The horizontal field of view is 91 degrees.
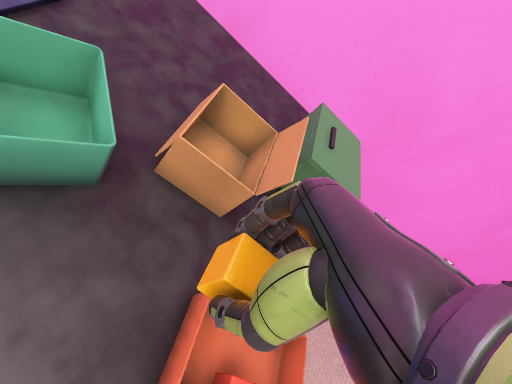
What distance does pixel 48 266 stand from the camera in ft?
0.815

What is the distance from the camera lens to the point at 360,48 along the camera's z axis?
825 mm

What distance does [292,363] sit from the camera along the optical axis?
0.337m

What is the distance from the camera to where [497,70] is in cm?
76.9

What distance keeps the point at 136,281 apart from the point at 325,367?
1464mm

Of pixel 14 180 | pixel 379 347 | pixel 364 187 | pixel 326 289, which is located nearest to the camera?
pixel 379 347

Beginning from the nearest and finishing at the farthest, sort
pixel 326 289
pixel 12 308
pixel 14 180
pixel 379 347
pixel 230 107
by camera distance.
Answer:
pixel 379 347, pixel 326 289, pixel 12 308, pixel 14 180, pixel 230 107

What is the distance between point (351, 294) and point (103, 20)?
1.776 feet

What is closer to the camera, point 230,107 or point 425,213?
point 230,107

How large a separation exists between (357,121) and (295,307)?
1.037 meters

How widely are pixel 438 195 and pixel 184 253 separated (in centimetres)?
122.4

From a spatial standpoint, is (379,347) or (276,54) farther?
(276,54)

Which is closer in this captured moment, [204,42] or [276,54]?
[204,42]

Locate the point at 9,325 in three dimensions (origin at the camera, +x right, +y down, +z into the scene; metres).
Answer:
(-0.211, 0.114, 0.217)

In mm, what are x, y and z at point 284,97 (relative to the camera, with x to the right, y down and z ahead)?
(78, -260, 696)

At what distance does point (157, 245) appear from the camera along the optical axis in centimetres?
32.1

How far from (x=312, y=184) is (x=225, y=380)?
26.2cm

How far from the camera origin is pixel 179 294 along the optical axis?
31.3 centimetres

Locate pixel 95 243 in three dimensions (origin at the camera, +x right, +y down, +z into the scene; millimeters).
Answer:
(-178, 57, 281)

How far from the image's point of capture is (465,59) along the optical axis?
77.1 cm

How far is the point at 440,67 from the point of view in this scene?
0.802 metres

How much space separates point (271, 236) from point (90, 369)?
0.216 m

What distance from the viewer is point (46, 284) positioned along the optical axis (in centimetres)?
24.2
